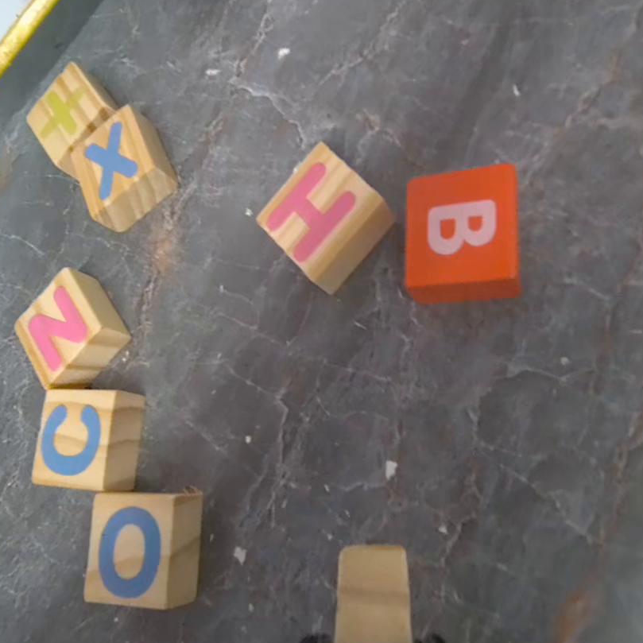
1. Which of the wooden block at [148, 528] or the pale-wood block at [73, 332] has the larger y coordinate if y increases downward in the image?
the wooden block
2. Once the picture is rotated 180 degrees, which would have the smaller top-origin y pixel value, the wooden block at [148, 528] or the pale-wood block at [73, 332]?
the wooden block
